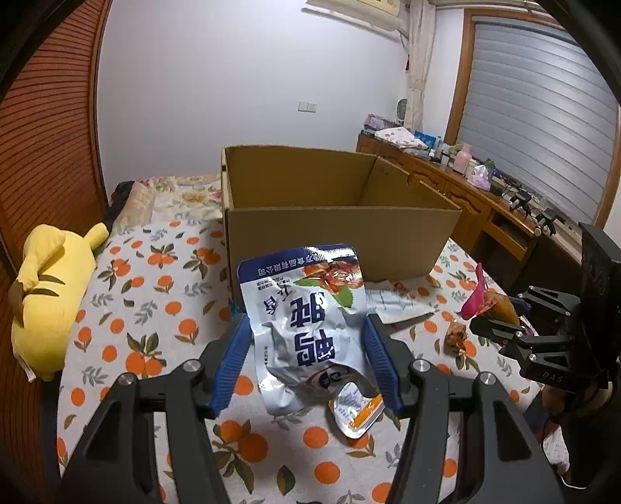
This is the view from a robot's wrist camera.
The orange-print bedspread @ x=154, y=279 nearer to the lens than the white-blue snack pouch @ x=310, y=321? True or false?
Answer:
False
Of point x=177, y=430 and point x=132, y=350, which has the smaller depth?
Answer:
Point x=177, y=430 sits closer.
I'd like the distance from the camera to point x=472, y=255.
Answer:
Point x=472, y=255 sits about 125.7 centimetres away.
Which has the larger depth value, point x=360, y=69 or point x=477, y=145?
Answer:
That's point x=360, y=69.
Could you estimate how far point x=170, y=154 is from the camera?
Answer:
Its depth is about 164.0 centimetres.
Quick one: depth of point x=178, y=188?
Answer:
Around 108.4 centimetres.
